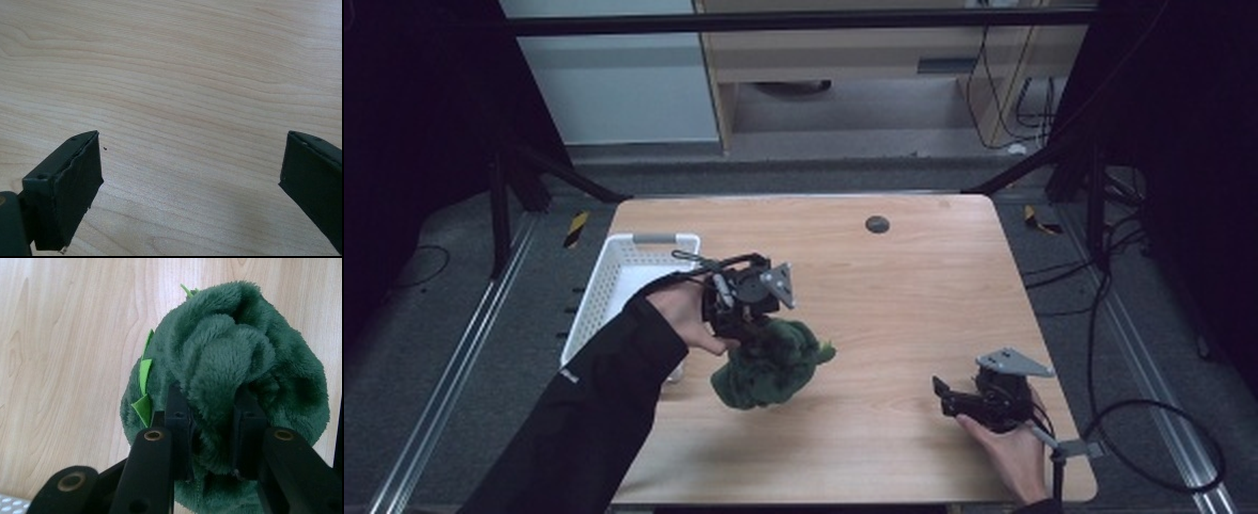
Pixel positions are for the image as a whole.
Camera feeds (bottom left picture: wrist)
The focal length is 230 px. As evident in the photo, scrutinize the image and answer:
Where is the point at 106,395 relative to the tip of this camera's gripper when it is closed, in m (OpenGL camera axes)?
(-0.095, -0.004, -0.178)

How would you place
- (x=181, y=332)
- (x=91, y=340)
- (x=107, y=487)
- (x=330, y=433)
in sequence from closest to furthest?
1. (x=107, y=487)
2. (x=181, y=332)
3. (x=330, y=433)
4. (x=91, y=340)

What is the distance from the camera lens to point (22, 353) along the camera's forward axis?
0.31 m

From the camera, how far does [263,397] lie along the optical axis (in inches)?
3.96

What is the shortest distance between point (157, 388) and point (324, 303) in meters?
0.26

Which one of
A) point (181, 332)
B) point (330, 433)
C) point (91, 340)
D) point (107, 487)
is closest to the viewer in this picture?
point (107, 487)

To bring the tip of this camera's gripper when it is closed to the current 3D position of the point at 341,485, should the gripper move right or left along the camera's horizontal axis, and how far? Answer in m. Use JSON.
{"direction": "right", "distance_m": 0.023}

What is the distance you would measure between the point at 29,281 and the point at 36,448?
0.22 meters

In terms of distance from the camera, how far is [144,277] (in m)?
0.29

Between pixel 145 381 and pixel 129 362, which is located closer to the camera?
pixel 145 381

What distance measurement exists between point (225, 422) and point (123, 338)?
0.23m

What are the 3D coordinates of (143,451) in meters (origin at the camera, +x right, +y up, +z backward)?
(-0.007, -0.018, -0.065)

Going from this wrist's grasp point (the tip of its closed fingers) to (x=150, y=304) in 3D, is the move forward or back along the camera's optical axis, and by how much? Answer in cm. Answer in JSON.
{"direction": "forward", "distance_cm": 17.5}

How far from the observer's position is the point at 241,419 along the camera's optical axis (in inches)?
2.97

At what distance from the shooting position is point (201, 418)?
0.09 meters

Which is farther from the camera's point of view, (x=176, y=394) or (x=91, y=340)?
(x=91, y=340)

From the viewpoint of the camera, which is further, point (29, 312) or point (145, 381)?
point (29, 312)

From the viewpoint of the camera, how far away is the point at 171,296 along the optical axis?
28.5cm

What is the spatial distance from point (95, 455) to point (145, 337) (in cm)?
15.9

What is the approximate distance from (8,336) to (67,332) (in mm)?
83

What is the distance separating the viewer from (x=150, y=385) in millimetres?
111

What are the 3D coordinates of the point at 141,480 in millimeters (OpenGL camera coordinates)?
(-7, -22, -55)

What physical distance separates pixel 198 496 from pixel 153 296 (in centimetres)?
25.4

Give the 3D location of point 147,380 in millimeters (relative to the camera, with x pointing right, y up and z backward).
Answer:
(-11, 3, -110)

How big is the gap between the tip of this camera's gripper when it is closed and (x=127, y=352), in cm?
19.6

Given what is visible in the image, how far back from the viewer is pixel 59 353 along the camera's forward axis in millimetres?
302

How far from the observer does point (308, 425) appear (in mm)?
94
